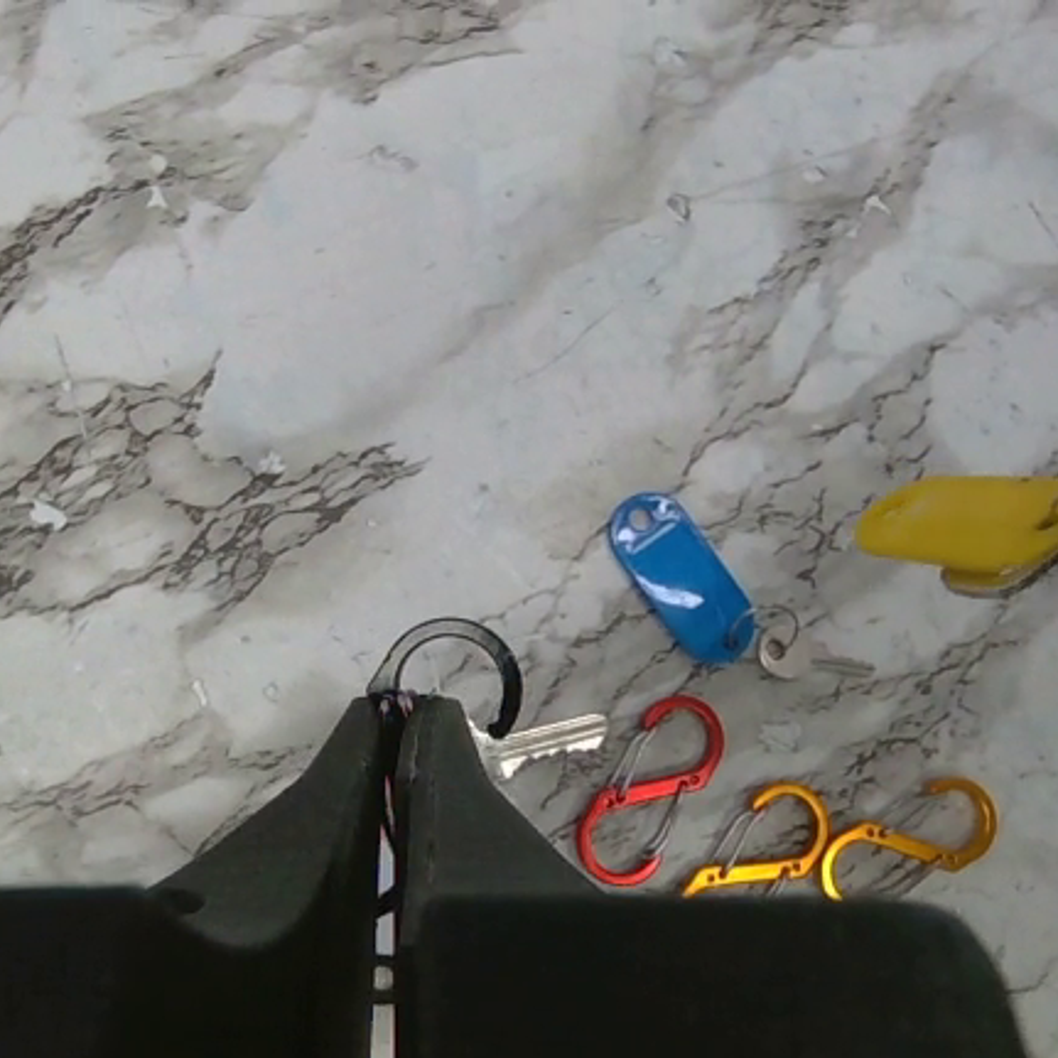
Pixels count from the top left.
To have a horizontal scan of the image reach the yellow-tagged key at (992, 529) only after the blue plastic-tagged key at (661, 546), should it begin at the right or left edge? left
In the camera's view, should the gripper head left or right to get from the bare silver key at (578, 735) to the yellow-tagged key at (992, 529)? right
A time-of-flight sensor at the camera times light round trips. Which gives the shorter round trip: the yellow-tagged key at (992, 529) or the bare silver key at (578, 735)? the yellow-tagged key
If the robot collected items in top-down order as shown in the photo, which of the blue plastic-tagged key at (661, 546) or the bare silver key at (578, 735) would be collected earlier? the blue plastic-tagged key
